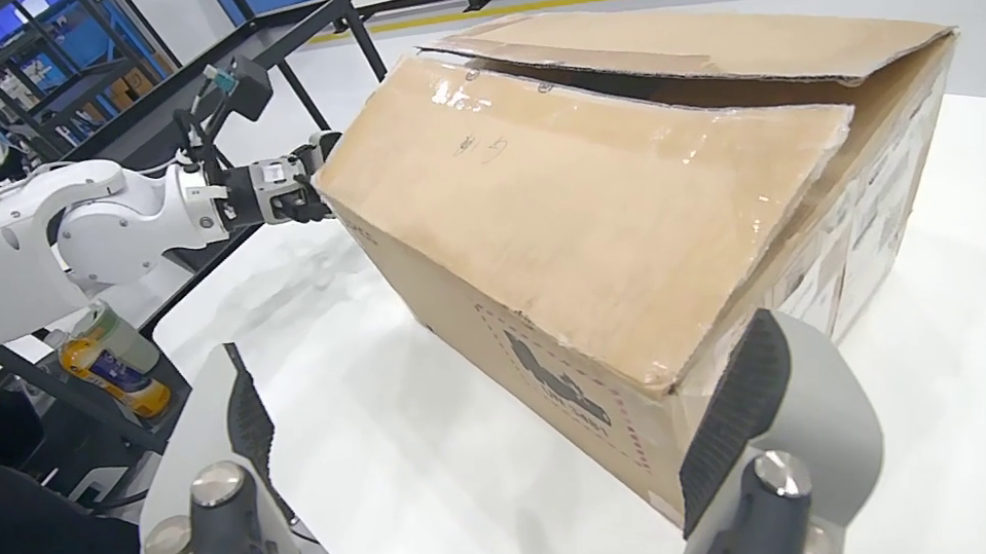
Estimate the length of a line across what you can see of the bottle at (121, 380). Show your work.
True span ~ 18.2 cm
Edges: (64, 345), (165, 408)
Span in pixels = sqrt((165 - 64)**2 + (408 - 345)**2) = 119 px
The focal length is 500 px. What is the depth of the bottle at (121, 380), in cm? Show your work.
Distance = focal length * true span / span in pixels = 500 * 18.2 / 119 = 76.5 cm
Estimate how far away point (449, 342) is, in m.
0.415
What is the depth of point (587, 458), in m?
0.329
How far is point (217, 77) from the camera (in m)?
0.426
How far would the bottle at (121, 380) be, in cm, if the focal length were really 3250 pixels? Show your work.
Distance = focal length * true span / span in pixels = 3250 * 18.2 / 119 = 497.1 cm
